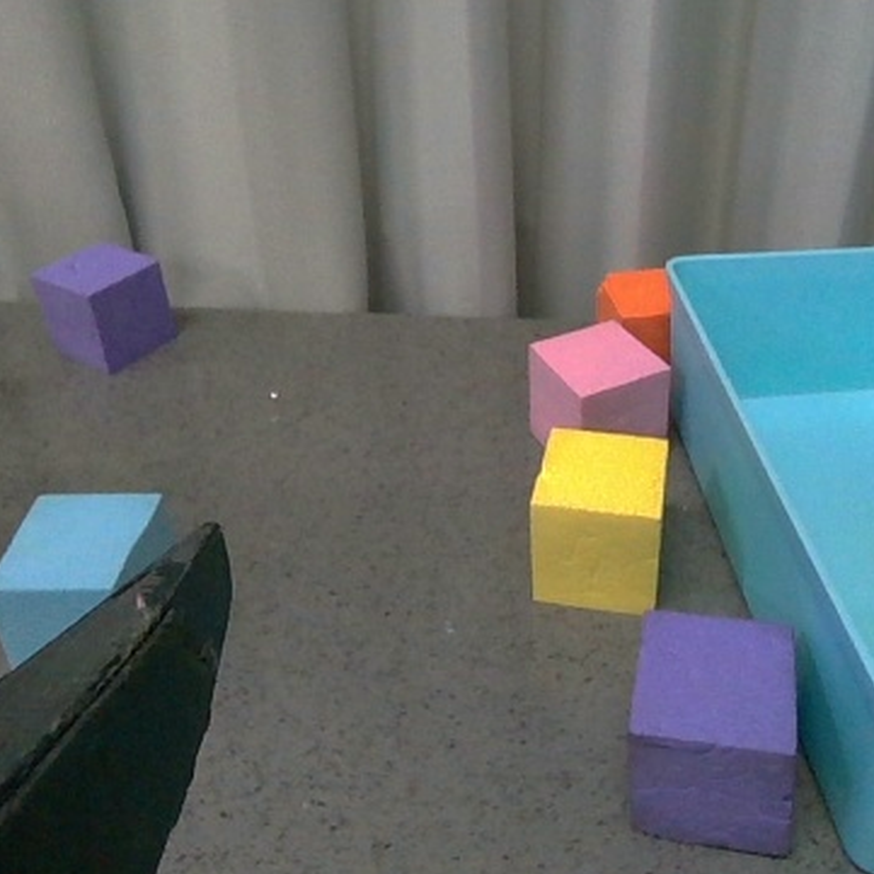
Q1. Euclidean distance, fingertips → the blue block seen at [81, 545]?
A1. around 38 cm

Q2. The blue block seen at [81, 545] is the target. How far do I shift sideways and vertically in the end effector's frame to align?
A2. left by 20 cm; down by 21 cm

